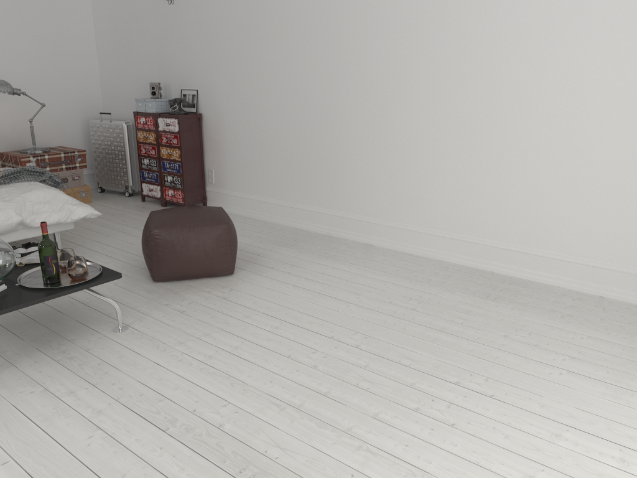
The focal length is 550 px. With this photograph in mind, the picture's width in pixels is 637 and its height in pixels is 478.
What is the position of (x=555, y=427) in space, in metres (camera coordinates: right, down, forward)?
(0.91, 0.72, 2.12)

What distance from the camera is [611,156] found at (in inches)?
125

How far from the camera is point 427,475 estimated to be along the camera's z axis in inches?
73.4

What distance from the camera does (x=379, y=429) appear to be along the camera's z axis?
2.11 m

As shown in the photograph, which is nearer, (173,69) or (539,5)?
(539,5)

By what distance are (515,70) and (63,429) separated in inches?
122

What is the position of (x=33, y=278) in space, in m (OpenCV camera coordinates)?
(-1.43, 0.20, 2.78)

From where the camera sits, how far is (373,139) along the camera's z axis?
4.18 m

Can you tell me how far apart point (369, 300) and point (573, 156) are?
150 centimetres

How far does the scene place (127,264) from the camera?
3923 millimetres

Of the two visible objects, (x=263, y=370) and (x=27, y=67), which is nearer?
(x=263, y=370)

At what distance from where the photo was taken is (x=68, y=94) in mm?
6124

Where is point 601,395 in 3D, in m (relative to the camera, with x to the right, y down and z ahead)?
(1.19, 0.66, 2.33)

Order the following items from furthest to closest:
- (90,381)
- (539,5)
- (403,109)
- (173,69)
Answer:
(173,69), (403,109), (539,5), (90,381)

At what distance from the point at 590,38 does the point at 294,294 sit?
225 centimetres

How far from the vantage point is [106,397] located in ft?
7.60

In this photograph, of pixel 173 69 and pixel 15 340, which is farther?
pixel 173 69

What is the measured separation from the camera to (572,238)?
11.2 ft

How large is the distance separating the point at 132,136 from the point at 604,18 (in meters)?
4.60

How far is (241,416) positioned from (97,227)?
10.7 ft

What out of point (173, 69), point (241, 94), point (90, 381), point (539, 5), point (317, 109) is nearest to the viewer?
point (90, 381)

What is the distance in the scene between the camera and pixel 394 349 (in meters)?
2.72

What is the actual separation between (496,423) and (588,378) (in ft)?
2.01
